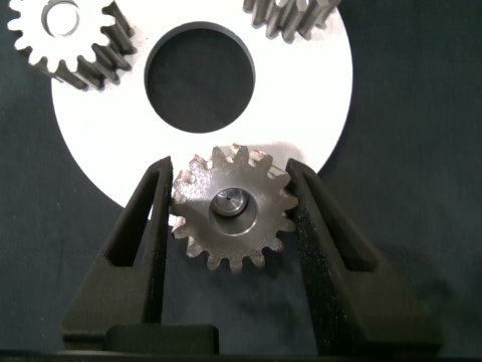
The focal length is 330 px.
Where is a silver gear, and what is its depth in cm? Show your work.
Position in the image: (233, 201)
Endpoints: (227, 258), (241, 146)
Size in the image = √((241 − 227)² + (258 − 146)²) = 113 px
Physical size ≈ 3.9 cm
Distance = focal length × physical size ÷ size in the image = 330 × 3.9 ÷ 113 = 11.4 cm
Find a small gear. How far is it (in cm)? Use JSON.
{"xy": [291, 16], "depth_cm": 13.1}
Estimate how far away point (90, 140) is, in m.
0.152
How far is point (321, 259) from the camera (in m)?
0.084
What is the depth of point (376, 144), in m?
0.157
